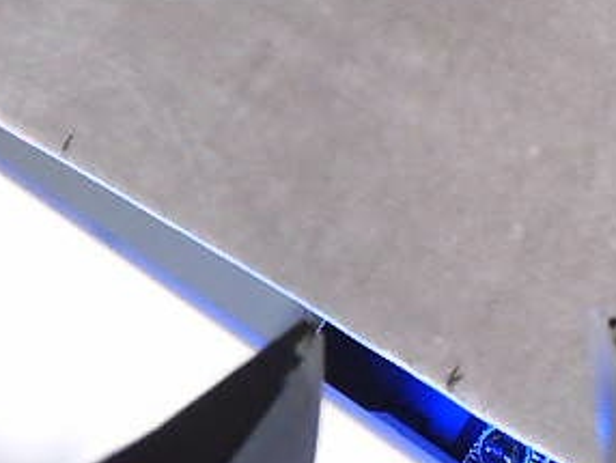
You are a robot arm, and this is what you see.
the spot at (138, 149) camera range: 46 cm
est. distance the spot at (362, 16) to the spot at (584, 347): 17 cm
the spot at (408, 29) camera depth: 41 cm
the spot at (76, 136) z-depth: 48 cm
